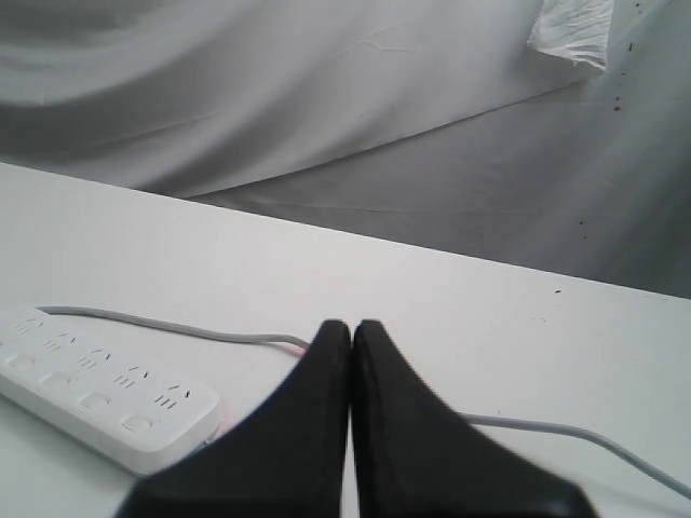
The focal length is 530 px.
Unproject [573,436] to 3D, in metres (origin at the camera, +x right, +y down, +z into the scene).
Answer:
(0.179, 0.157, 0.419)

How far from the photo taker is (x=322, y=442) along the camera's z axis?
0.221 feet

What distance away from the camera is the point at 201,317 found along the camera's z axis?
0.537 m

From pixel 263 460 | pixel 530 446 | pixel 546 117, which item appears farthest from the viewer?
pixel 546 117

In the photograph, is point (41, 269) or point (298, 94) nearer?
point (41, 269)

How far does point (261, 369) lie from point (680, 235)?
1021 mm

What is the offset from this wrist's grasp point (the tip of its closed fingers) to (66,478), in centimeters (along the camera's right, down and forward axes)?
(-18.2, 12.4, 22.9)

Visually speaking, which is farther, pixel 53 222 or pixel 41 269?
pixel 53 222

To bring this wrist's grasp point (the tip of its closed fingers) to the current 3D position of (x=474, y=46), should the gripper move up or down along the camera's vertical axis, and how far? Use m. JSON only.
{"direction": "up", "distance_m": 0.413}

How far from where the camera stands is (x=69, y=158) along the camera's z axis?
1.424 m

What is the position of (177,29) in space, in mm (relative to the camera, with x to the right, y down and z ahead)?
(-373, -461, 1199)

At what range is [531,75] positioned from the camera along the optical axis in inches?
42.12

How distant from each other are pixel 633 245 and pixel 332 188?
678 millimetres

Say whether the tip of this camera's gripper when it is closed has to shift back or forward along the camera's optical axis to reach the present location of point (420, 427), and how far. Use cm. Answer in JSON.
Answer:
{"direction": "back", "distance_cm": 4.8}

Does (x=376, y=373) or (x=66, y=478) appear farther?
(x=66, y=478)

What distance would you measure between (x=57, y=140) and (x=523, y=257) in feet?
3.973

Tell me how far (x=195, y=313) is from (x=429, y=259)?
305mm

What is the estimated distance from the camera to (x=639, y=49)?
1023mm

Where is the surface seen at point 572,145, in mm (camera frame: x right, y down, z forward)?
(474, -188, 1113)

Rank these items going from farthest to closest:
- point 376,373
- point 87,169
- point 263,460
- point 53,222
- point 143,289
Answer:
point 87,169, point 53,222, point 143,289, point 376,373, point 263,460

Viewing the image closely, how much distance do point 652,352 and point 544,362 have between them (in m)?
0.116

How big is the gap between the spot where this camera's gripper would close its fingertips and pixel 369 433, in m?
0.044

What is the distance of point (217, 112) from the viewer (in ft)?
4.153

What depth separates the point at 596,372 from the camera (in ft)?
1.619

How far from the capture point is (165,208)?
801 mm

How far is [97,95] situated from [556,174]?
1093mm

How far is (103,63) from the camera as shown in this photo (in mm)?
1278
